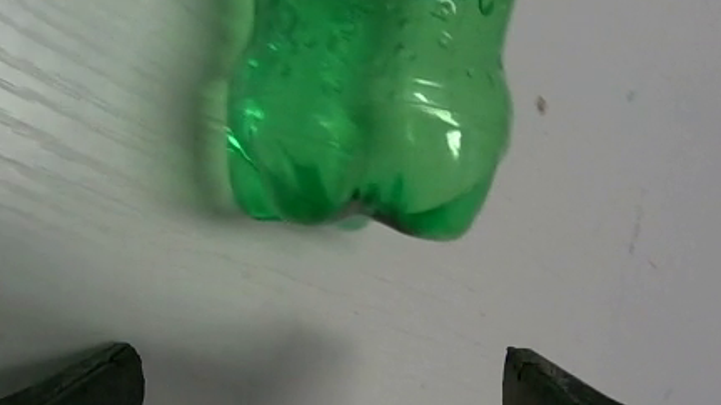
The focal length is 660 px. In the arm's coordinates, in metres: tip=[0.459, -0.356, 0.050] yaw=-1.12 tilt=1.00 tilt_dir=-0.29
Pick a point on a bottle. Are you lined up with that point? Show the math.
Bottle: at (371, 94)
Going straight down, the gripper lands at: (234, 334)
Gap right in the image ≈ -0.003 m
Gap up in the image ≈ 0.057 m
Image right, in the arm's axes = (cos(yaw), sin(yaw)) = (cos(-1.12), sin(-1.12)) = (0.436, -0.900)
Image up, in the arm's axes = (-sin(yaw), cos(yaw)) = (0.900, 0.436)
Move = gap right · image right + gap up · image up = -0.003 · (0.436, -0.900) + 0.057 · (0.900, 0.436) = (0.050, 0.028) m
Target = tip + move = (0.459, -0.356) + (0.050, 0.028) = (0.509, -0.328) m
Length of the move = √(0.050² + 0.028²) = 0.057 m
Lined up (within 0.02 m)? 0.057 ≥ 0.02, so no
